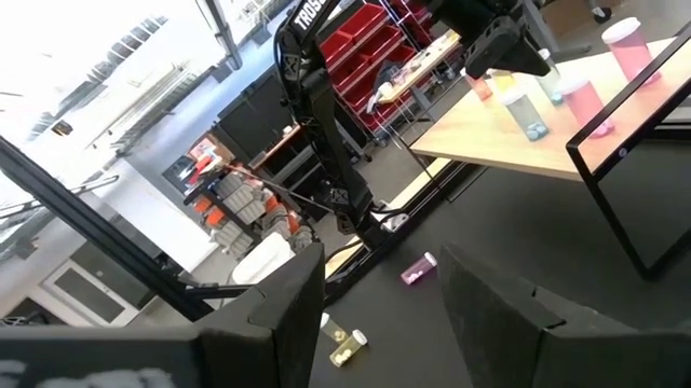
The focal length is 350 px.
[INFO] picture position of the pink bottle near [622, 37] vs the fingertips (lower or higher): higher
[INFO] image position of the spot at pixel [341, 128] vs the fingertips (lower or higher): higher
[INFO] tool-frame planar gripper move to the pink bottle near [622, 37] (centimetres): right by 23.8, up by 8.1
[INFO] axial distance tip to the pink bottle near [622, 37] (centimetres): 24.8
